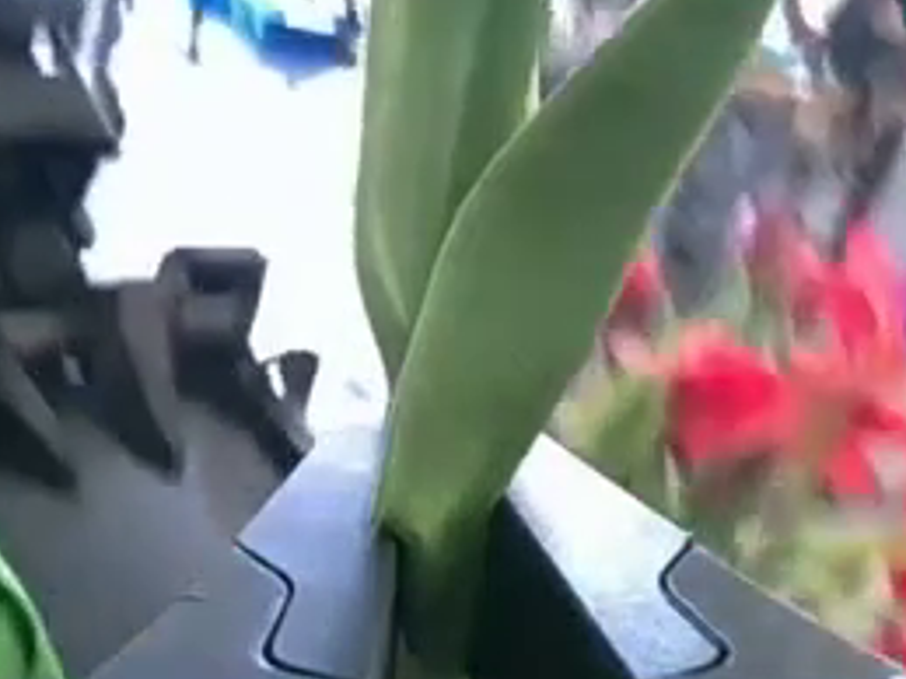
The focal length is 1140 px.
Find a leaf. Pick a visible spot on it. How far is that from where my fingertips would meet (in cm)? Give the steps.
Where the fingertips would meet: pixel (443, 458), depth: about 10.9 cm
Leaf: pixel (547, 225), depth: about 8.6 cm
Forward = object depth - fingertip depth = 8.6 - 10.9 = -2.3 cm
Right of the fingertips: about 0.6 cm
Down from the fingertips: about -2.1 cm
Distance = sqrt(forward^2 + right^2 + down^2) = sqrt((-2.3)^2 + 0.6^2 + (-2.1)^2) = 3.2 cm
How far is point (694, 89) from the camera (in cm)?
8.5
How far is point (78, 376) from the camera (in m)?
0.40
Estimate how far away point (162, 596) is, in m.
0.58
